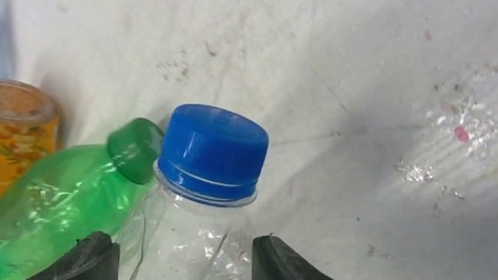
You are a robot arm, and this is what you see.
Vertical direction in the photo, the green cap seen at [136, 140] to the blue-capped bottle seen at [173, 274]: down.
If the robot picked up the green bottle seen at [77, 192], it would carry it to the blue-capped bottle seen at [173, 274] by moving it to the right in the frame.
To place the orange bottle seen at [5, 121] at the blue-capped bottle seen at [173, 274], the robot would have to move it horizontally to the right in the image.
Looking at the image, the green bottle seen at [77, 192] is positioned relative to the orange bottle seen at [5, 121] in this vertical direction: down.
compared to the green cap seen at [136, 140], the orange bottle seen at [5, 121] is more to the left in this shot.
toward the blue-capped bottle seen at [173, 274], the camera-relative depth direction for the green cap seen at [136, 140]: closer
